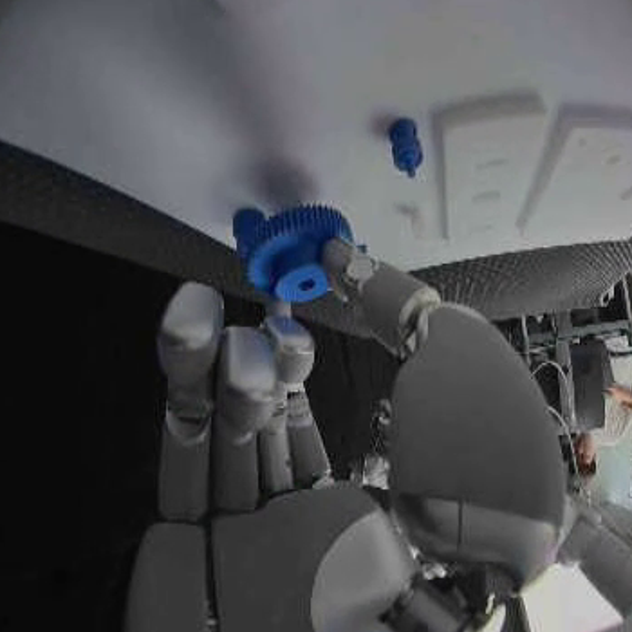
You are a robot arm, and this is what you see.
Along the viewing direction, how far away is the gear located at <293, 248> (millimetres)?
about 117 mm
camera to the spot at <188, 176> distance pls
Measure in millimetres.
about 120 mm
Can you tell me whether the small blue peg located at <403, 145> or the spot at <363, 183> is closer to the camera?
the small blue peg located at <403, 145>
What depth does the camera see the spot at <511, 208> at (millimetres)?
about 132 mm
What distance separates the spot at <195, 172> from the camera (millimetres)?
about 118 mm
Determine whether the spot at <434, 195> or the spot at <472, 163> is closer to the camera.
the spot at <472, 163>
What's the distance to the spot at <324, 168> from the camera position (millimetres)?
about 125 mm
